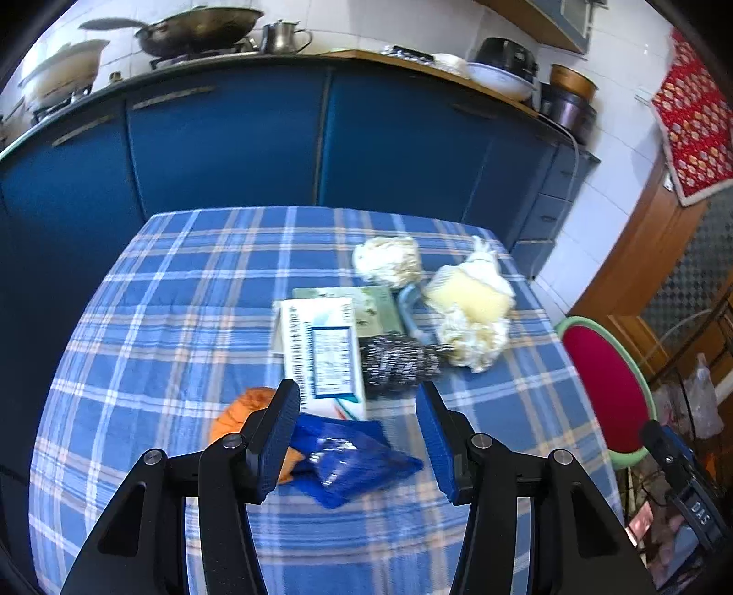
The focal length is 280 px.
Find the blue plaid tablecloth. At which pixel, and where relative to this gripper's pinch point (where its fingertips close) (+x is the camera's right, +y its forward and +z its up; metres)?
(183, 320), offset (-0.168, 0.100, 0.027)

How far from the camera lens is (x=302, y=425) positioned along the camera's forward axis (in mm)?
153

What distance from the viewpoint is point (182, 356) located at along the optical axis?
0.206m

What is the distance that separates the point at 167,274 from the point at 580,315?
61.11 inches

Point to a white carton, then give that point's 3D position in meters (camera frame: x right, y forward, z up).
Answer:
[320, 352], at (-0.026, 0.185, -0.026)

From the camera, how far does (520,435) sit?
0.195 meters

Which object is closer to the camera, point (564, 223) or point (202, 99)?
point (202, 99)

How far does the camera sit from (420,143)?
567 mm

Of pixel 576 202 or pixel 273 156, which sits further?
pixel 576 202

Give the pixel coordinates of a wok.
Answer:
[197,32]

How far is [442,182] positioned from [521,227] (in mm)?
527

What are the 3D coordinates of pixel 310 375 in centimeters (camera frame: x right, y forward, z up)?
(-3.3, 18.0, -4.1)

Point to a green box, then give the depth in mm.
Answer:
[366, 306], 235 mm

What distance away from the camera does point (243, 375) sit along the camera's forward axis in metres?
0.206

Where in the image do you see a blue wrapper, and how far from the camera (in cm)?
(352, 462), 14.1 cm

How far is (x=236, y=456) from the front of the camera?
2.67 inches

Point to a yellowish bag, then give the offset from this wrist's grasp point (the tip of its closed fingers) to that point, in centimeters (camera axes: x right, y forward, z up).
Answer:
[472, 301], offset (11.2, 13.5, 4.6)

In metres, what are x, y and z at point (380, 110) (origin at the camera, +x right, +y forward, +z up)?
(0.041, 0.471, 0.416)

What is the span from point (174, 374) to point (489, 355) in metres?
0.256

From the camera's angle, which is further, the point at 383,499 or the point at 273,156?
the point at 273,156

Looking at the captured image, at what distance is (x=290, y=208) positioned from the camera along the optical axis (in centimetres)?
38.7

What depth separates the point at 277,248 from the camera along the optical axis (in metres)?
0.320

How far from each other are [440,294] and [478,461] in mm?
220
